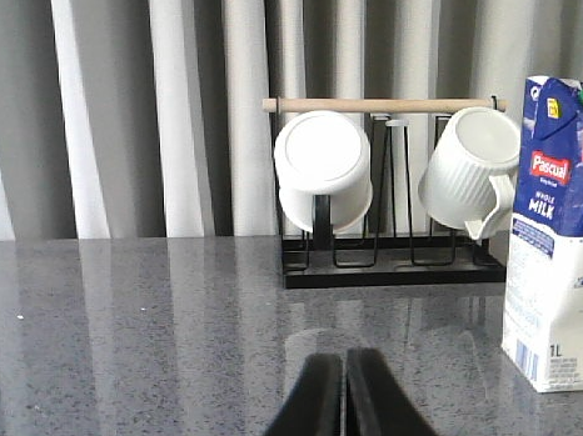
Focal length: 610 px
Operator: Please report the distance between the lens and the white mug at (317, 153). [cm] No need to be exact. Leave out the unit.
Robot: 54
